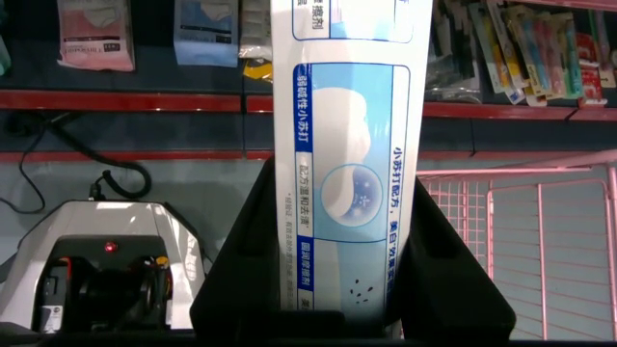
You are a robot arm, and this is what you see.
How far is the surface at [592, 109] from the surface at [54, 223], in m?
1.444 metres.
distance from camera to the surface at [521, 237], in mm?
1318 millimetres.
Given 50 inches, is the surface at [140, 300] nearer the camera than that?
Yes.
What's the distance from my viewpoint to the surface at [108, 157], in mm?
1047 millimetres.
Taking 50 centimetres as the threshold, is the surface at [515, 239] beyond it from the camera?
Yes.
